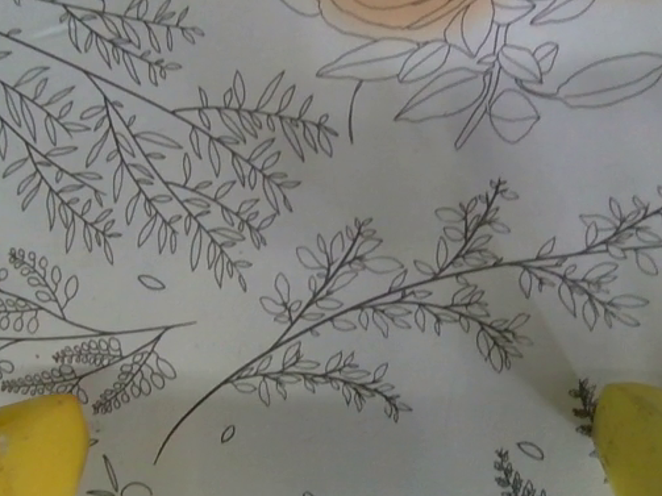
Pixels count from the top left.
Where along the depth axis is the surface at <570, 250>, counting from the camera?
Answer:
9.5 cm.
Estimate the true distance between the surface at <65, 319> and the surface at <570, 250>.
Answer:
10.1 cm.
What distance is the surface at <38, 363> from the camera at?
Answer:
10.7 cm.
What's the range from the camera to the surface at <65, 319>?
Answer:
10.6 cm.
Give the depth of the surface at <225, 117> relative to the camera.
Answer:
10.1 cm.
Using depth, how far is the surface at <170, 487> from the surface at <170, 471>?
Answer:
0.3 cm.
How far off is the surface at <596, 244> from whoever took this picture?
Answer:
9.4 cm.
